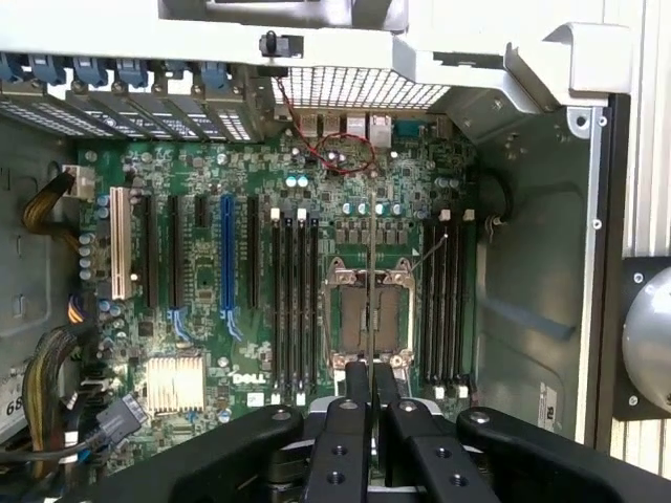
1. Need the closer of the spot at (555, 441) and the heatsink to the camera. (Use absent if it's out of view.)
spot at (555, 441)
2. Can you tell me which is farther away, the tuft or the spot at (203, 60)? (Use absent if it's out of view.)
absent
